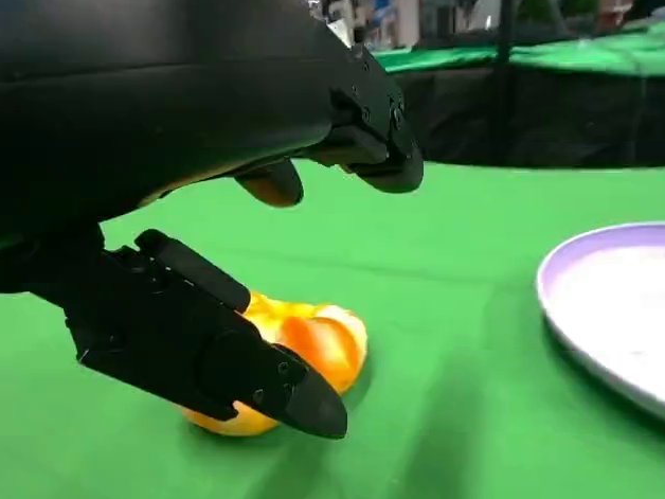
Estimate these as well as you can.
The point at (x=581, y=415) sits 7.4 inches from the camera.
In this image, the depth of the point at (x=323, y=364) is roughly 7.8 inches.
Seen from the camera, of the point at (x=612, y=283) and the point at (x=207, y=435) the further one is the point at (x=612, y=283).
Of the point at (x=654, y=287) and the point at (x=132, y=427), the camera is closer to the point at (x=132, y=427).
